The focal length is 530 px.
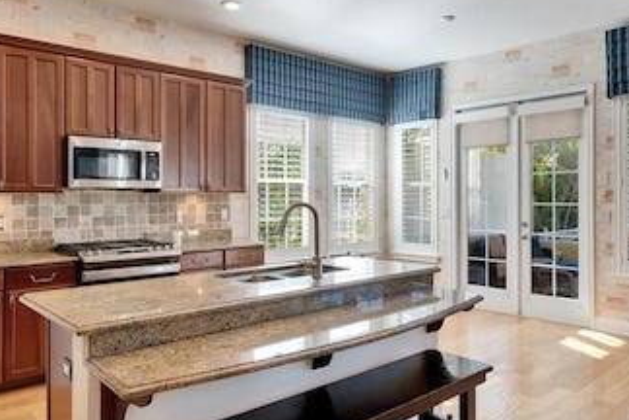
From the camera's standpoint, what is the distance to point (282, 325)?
214 cm

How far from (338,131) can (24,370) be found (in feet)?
13.0

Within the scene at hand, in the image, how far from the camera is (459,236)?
6.01 meters

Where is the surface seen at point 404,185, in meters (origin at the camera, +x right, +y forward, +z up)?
(1.15, 6.57, 0.31)

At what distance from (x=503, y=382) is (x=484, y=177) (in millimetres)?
2753

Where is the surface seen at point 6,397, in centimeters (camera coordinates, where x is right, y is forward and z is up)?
(-195, 344, -119)

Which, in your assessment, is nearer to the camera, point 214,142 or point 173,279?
point 173,279

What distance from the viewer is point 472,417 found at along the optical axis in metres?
2.48

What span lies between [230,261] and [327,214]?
66.8 inches

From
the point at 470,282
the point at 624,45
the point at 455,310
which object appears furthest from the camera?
the point at 470,282

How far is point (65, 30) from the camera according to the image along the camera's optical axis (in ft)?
13.7

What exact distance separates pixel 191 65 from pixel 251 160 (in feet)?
3.57

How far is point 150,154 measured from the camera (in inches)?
172

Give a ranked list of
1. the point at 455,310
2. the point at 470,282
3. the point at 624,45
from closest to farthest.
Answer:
the point at 455,310
the point at 624,45
the point at 470,282

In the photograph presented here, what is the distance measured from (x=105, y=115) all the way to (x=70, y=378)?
271 centimetres

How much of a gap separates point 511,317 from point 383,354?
3.29m

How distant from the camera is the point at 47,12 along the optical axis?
4.10 metres

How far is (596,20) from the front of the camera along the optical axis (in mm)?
4562

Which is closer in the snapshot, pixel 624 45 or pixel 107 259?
pixel 107 259

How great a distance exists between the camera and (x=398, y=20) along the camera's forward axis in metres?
4.57

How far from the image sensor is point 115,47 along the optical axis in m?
4.45

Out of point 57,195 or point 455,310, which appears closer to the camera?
point 455,310

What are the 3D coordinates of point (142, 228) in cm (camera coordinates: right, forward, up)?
(-150, 469, -16)
